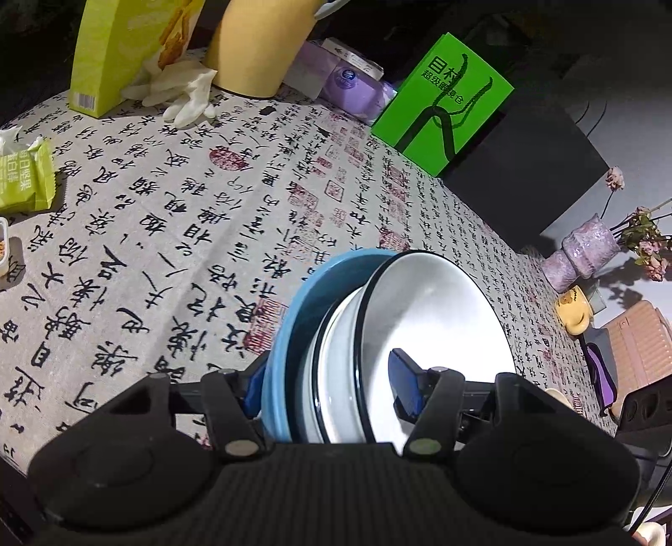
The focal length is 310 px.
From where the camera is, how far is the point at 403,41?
118.42 inches

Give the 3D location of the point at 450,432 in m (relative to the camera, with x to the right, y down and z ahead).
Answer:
(0.028, 0.036, 0.065)

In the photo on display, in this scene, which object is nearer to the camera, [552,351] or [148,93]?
[148,93]

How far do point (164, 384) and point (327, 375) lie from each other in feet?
0.184

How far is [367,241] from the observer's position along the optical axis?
13.79 inches

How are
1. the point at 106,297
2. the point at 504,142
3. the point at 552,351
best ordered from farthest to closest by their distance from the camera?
the point at 504,142 → the point at 552,351 → the point at 106,297

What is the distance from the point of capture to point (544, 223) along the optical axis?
24.23 inches

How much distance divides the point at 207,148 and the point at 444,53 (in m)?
0.483

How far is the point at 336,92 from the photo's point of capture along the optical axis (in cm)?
56.8

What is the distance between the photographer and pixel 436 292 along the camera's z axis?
0.165 meters

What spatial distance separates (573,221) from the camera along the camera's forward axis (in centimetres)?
114.5

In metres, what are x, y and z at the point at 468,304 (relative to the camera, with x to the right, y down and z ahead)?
(0.074, 0.014, 0.163)

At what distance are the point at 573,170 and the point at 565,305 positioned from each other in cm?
33.5

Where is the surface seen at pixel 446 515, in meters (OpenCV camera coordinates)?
(0.019, 0.039, 0.039)

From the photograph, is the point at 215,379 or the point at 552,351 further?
the point at 552,351

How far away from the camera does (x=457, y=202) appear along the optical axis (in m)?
0.627

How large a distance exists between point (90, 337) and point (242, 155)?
253 mm

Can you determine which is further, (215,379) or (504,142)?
(504,142)

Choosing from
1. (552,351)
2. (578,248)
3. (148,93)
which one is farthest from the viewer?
(578,248)

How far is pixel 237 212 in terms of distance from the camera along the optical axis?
0.882ft

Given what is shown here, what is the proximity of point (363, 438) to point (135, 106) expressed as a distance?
1.313 ft

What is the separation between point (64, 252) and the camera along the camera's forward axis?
0.158 meters

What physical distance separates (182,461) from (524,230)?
78.2cm
